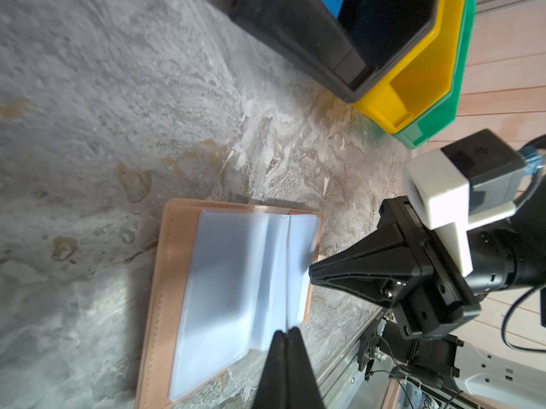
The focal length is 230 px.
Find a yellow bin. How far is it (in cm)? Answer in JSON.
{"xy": [416, 82], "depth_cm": 25.8}
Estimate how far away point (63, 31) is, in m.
0.078
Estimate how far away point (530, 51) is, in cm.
57.5
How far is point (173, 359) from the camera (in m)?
0.112
